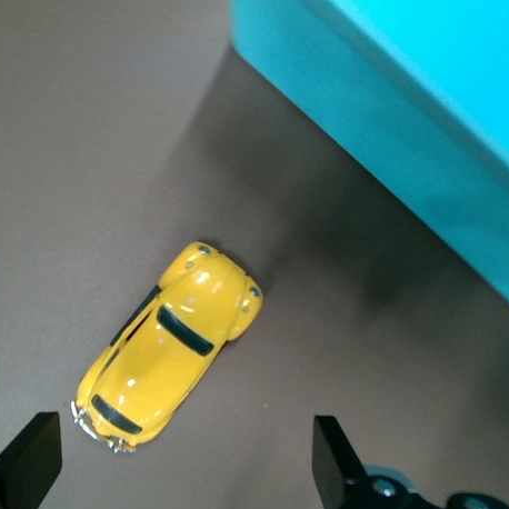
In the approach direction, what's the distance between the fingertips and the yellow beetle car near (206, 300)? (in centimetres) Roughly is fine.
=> Still 4 centimetres.
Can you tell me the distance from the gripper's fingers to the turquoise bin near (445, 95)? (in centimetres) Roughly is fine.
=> Distance is 14 centimetres.
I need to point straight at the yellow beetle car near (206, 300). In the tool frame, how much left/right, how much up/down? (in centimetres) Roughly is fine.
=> It's 1 centimetre to the right and 4 centimetres up in the gripper's frame.
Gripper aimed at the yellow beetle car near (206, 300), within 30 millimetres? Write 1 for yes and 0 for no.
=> 0
